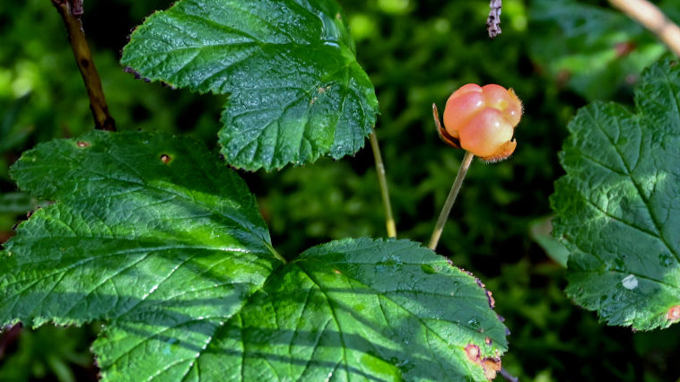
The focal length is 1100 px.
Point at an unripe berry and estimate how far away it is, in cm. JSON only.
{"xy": [482, 121], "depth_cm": 20.9}
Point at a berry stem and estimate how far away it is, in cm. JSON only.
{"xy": [383, 186], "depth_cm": 24.2}
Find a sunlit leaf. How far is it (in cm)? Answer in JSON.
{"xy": [235, 309], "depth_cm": 20.6}
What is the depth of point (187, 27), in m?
0.218
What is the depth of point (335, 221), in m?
0.321
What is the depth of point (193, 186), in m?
0.225
